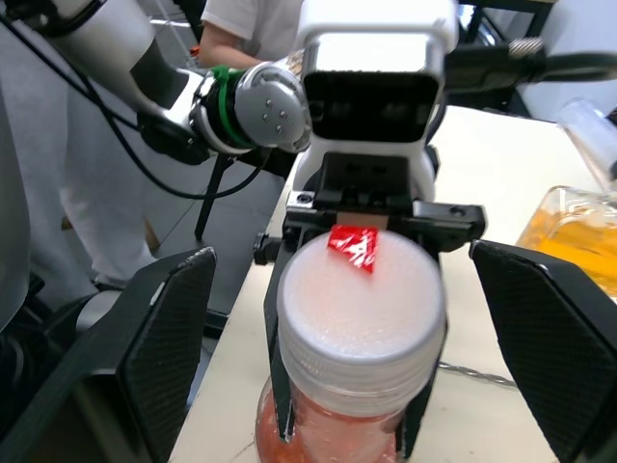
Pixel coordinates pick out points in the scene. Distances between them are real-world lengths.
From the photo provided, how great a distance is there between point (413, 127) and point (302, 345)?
0.076 metres

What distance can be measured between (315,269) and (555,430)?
55 mm

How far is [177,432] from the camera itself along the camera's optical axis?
7.3 centimetres

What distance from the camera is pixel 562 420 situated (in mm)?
66

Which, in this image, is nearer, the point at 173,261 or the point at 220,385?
the point at 173,261

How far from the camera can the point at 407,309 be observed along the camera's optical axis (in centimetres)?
7.9

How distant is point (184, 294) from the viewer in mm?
79

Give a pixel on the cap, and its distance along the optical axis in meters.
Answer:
(362, 300), 0.081 meters

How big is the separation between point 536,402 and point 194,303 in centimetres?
7.3

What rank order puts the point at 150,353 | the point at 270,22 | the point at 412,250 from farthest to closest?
the point at 270,22 > the point at 412,250 > the point at 150,353

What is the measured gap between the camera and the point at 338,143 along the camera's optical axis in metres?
0.128

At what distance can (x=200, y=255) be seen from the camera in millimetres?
90

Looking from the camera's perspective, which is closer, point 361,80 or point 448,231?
point 361,80

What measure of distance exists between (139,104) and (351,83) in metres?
0.252

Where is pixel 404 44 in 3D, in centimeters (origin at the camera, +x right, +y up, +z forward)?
(2.4, 4.6, 9.4)

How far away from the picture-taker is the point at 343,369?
0.237ft

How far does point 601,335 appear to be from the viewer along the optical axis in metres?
0.060

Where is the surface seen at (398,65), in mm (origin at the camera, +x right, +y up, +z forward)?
(22, 40, 93)
